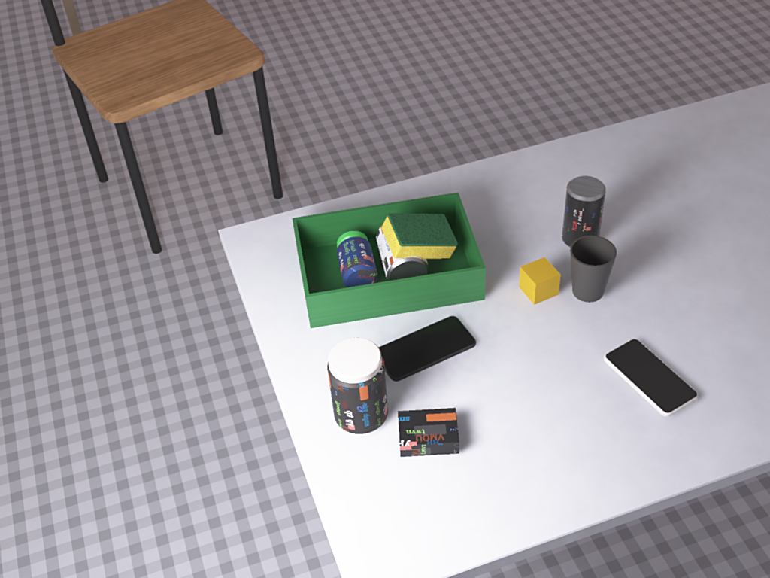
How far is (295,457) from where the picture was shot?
87.46 inches

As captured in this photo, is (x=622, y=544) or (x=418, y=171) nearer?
(x=622, y=544)

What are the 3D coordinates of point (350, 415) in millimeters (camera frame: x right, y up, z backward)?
(-51, -186, -1477)

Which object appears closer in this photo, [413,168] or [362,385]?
[362,385]

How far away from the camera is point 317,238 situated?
179.6cm

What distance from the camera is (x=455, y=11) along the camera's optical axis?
352.7cm

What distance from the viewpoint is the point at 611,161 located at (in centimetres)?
194.5

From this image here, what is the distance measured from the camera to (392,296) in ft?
5.429

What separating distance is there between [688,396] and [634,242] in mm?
357

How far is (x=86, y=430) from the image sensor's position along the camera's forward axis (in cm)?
230.4

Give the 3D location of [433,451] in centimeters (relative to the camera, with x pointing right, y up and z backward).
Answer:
(7.2, -23.9, -147.4)

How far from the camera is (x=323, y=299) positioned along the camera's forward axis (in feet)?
5.352

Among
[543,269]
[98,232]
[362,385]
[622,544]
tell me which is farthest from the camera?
[98,232]

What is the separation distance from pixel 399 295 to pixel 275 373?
24.1 centimetres

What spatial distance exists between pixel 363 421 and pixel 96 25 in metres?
2.592

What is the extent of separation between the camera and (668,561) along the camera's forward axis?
2.000m

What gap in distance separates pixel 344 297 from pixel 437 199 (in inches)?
10.87
